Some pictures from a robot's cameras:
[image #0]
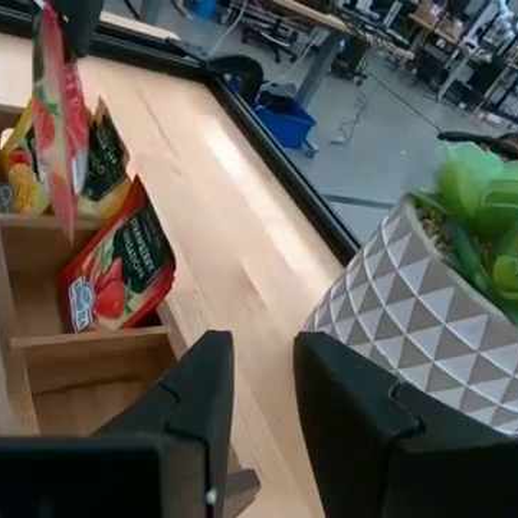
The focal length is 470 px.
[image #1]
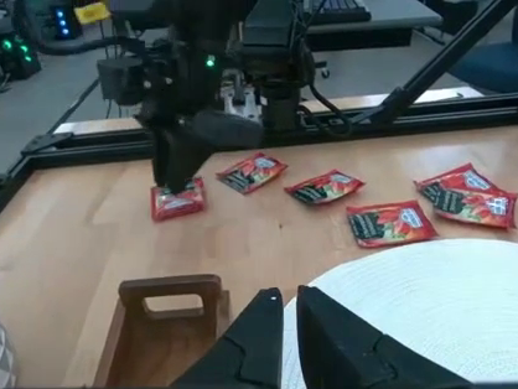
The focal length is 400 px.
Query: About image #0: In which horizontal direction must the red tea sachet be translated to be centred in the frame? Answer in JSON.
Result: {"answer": "right"}
